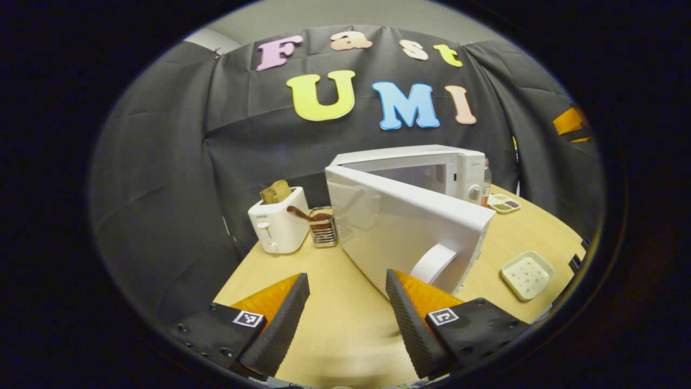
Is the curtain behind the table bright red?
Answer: No, it's black.
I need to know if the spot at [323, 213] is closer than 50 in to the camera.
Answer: Yes
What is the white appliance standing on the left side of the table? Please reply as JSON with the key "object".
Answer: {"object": "toaster"}
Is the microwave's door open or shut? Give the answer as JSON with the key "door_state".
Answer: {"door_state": "open"}
